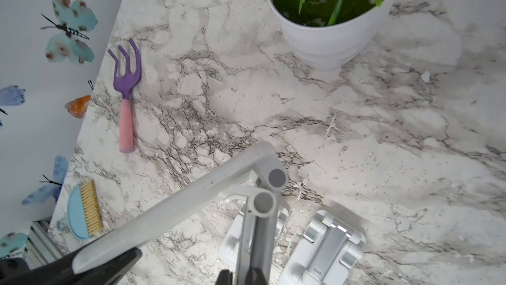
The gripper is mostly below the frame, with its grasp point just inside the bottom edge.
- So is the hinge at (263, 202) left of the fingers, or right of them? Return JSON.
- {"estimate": "right"}
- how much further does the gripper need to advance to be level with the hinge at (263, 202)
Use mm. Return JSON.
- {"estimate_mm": 11}
